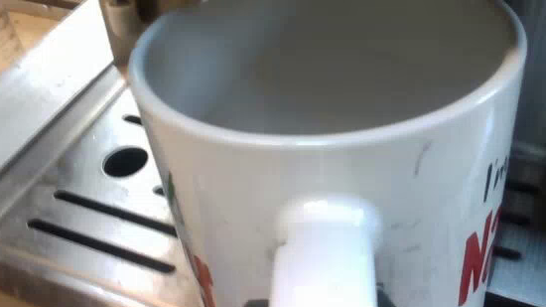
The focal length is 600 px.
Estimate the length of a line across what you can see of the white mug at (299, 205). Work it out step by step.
Actual size ≈ 7.4 cm
Edges: (183, 243), (510, 138)
Apparent size = √((510 - 183)² + (243 - 138)²) = 343 px
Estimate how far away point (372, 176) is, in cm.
10.6
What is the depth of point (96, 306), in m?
0.211
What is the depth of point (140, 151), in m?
0.256
